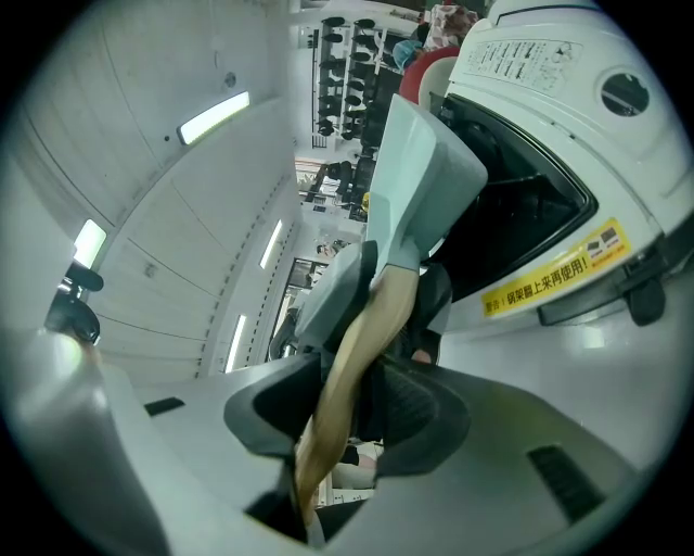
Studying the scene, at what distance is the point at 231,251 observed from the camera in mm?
2424

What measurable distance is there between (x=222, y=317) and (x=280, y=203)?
2.73 meters

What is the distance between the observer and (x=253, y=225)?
9.520 feet

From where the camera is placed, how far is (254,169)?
2.38 metres

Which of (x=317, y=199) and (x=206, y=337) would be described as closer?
(x=206, y=337)

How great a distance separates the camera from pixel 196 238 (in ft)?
5.40

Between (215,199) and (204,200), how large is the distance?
201 mm

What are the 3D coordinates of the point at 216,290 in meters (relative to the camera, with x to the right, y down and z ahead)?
(-2.085, 0.233, 2.219)

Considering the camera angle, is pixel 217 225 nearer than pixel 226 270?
Yes

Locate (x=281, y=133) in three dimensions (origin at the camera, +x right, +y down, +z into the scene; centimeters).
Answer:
(-138.1, -302.0, 268.5)

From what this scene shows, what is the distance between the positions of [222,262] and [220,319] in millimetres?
942

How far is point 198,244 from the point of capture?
170.9 centimetres

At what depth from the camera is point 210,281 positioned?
2066 millimetres

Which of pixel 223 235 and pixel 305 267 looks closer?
pixel 223 235

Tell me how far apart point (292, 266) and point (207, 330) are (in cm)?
276.4

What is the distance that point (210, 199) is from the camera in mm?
1696

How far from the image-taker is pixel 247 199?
250.3 centimetres
